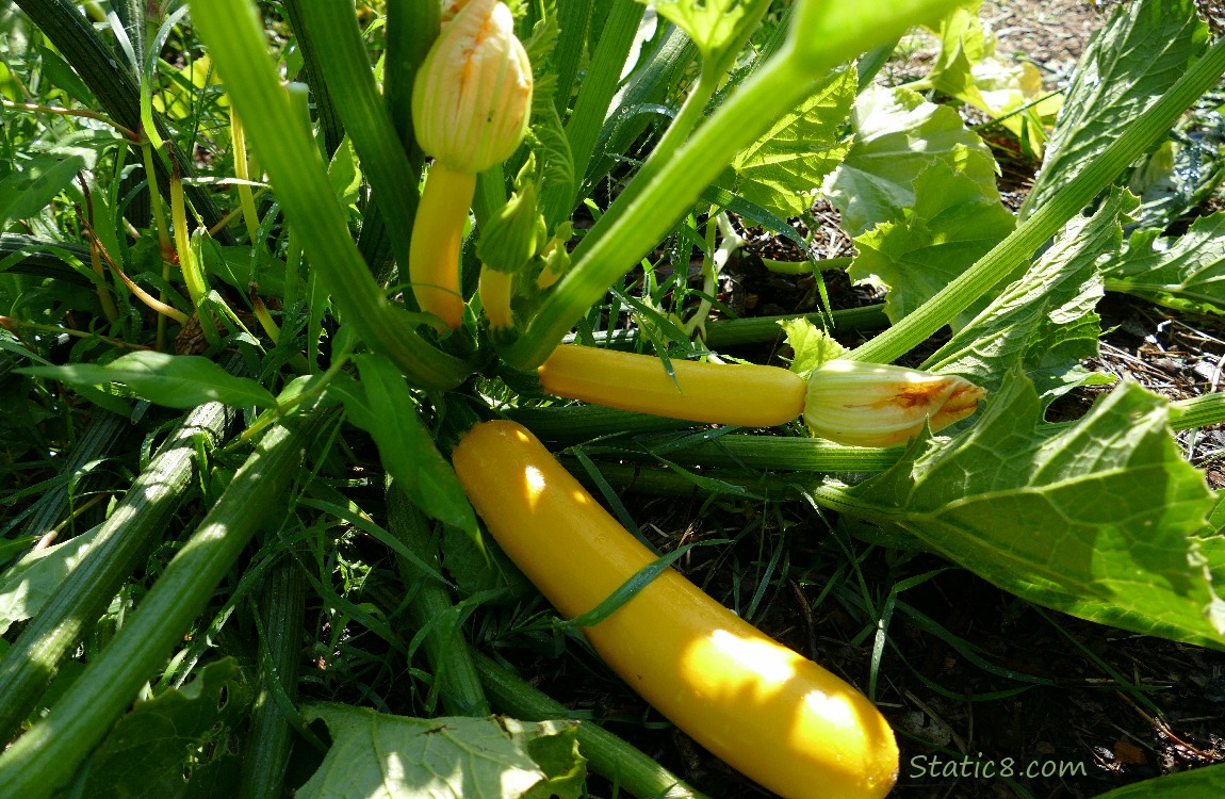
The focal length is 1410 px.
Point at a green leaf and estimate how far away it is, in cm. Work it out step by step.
Location: (164, 379)
Endpoints: (19, 369), (275, 398)
Size in the image = √((275 - 19)² + (398 - 369)²) = 258 px
Actual size ≈ 8.3 cm
Distance = focal length × actual size / size in the image = 1410 × 8.3 / 258 = 45.4 cm
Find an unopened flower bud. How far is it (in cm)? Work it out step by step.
Location: (882, 402)
Endpoints: (803, 405), (985, 394)
Size in the image = √((985 - 803)² + (405 - 394)²) = 182 px
Actual size ≈ 6.9 cm
Distance = focal length × actual size / size in the image = 1410 × 6.9 / 182 = 53.5 cm
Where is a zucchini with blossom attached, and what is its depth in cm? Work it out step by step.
Location: (768, 393)
Endpoints: (537, 375), (974, 408)
Size in the image = √((974 - 537)² + (408 - 375)²) = 438 px
Actual size ≈ 17.2 cm
Distance = focal length × actual size / size in the image = 1410 × 17.2 / 438 = 55.4 cm
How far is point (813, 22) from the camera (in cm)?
38.1
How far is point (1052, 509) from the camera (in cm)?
49.8
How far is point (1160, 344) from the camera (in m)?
0.72
